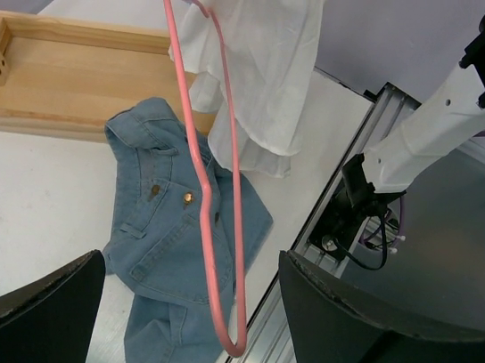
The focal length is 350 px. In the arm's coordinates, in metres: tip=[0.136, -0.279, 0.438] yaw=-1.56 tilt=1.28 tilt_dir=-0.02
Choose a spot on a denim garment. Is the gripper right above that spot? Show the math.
Denim garment: at (153, 251)
Where the gripper would land: (177, 328)
Gap right in the image ≈ -0.039 m
Gap up in the image ≈ 0.107 m
Image right, in the arm's axes = (cos(yaw), sin(yaw)) = (cos(-1.56), sin(-1.56)) = (0.011, -1.000)
Image up, in the arm's axes = (-sin(yaw), cos(yaw)) = (1.000, 0.011)
Move = gap right × image right + gap up × image up = -0.039 × (0.011, -1.000) + 0.107 × (1.000, 0.011) = (0.107, 0.040) m
New position = tip + move = (0.136, -0.279) + (0.107, 0.040) = (0.243, -0.239) m
Distance to move = √(0.107² + 0.040²) = 0.114 m
Lined up (within 0.02 m)? 0.114 ≥ 0.02, so no
